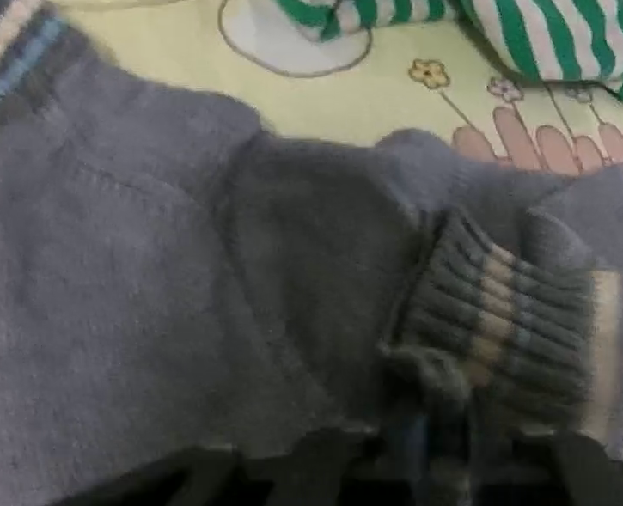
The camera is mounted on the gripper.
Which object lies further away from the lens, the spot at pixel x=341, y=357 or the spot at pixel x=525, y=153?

The spot at pixel x=525, y=153.

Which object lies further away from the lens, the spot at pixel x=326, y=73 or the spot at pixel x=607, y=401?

The spot at pixel x=326, y=73.

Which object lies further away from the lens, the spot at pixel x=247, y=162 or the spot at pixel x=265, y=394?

The spot at pixel x=247, y=162.

